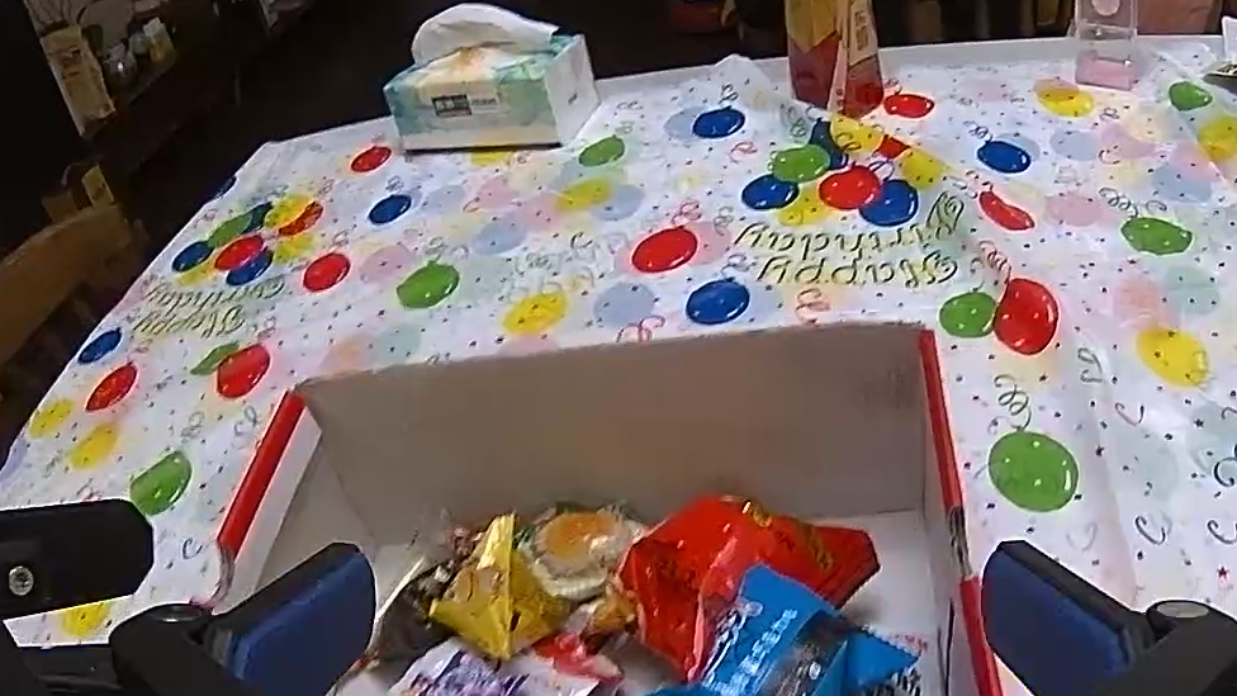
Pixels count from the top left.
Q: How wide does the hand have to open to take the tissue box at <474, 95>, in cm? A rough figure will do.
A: roughly 8 cm
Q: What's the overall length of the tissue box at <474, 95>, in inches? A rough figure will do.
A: roughly 7 in
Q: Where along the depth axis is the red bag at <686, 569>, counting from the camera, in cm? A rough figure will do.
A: roughly 34 cm
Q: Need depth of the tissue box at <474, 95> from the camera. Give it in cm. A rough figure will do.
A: roughly 75 cm
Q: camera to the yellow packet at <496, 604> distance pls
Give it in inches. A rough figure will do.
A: roughly 14 in
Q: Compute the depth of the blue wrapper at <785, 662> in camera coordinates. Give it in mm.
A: roughly 278 mm
